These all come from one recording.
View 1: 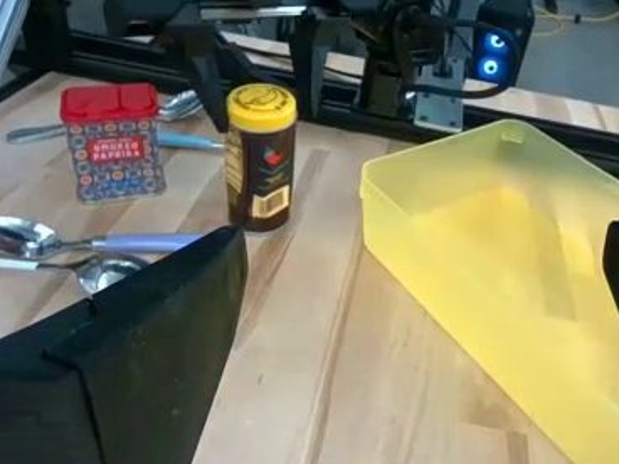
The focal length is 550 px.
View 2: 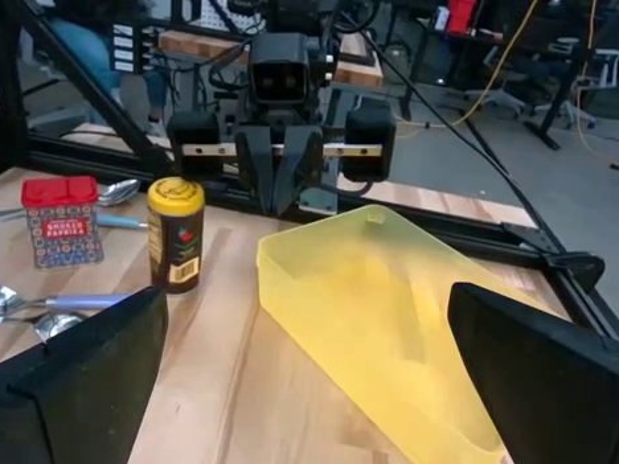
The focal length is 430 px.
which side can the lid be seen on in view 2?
Left.
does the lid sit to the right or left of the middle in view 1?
Left.
